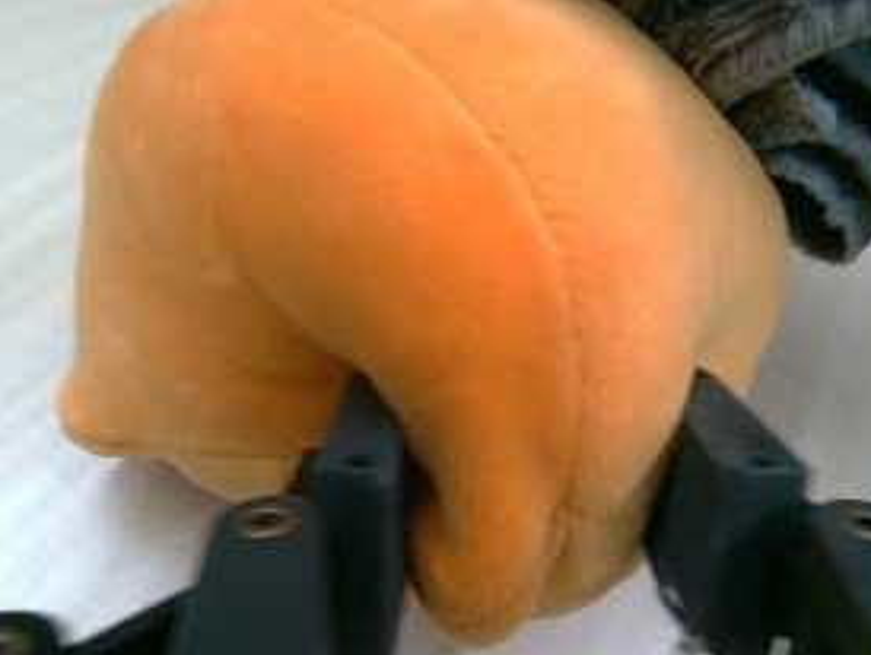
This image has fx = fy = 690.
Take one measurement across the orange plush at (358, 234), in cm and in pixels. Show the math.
True size ≈ 7.9 cm
Opposite edges: (101, 101), (683, 402)
Size in pixels = √((683 - 101)² + (402 - 101)²) = 655 px
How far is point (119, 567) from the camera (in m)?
0.141
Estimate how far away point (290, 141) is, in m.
0.073
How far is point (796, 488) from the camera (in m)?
0.072
